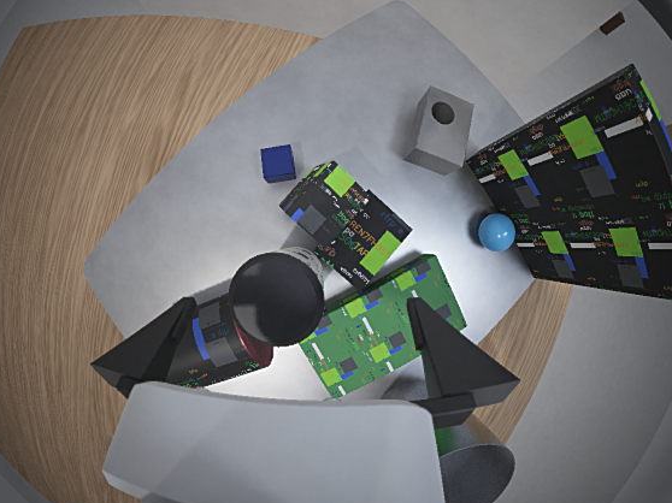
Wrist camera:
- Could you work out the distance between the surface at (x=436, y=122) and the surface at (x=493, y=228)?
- 116 mm
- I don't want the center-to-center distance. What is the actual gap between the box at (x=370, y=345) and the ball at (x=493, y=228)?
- 57 mm
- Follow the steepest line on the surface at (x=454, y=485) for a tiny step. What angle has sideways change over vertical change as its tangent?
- 2°
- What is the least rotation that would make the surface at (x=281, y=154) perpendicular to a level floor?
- 90°
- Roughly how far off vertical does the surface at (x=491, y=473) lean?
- 1°
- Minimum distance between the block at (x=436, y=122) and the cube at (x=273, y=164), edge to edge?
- 110 mm
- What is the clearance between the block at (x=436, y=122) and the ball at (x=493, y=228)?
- 59 mm
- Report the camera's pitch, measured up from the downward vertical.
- 4°
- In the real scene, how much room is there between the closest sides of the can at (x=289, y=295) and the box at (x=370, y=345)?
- 16 mm
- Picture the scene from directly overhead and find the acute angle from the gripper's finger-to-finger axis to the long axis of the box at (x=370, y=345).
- 26°
